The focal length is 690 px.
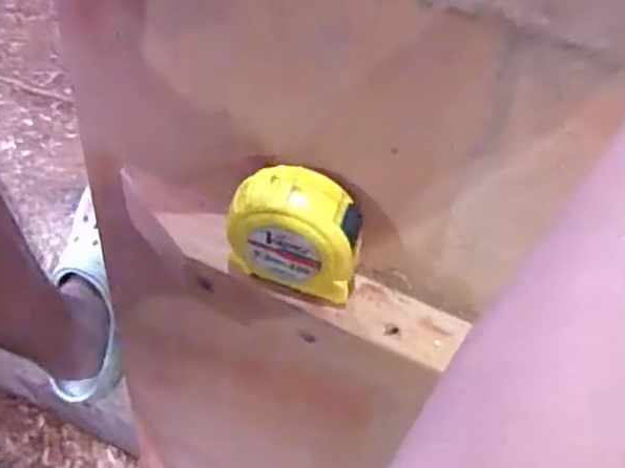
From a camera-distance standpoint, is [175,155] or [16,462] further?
[16,462]

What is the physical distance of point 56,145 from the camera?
98.3 cm

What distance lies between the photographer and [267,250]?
15.63 inches

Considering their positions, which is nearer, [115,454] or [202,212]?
[202,212]

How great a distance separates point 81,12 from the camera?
1.411 feet

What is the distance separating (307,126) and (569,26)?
0.560 feet

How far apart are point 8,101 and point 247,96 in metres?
0.781

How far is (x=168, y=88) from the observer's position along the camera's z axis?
430 millimetres

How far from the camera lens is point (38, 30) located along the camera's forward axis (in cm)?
119.7

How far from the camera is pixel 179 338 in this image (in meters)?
0.632

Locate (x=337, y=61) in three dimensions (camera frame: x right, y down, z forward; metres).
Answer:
(0.013, -0.090, 0.362)

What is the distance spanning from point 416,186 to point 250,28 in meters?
0.125

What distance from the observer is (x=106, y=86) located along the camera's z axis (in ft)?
1.506

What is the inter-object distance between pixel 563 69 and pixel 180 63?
21.9cm

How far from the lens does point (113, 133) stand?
0.477 m

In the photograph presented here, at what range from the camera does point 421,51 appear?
1.084 feet

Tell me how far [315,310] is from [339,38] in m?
0.161

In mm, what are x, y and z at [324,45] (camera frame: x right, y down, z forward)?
(6, -97, 358)

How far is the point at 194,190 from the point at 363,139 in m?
0.134

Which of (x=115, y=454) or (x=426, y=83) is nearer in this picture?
(x=426, y=83)

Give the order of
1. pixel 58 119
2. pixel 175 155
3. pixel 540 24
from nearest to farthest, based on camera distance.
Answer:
pixel 540 24 → pixel 175 155 → pixel 58 119

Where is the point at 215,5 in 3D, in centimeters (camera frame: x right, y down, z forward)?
(-5.1, -12.0, 36.3)

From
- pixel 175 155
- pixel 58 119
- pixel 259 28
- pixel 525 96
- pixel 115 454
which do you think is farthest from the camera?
pixel 115 454
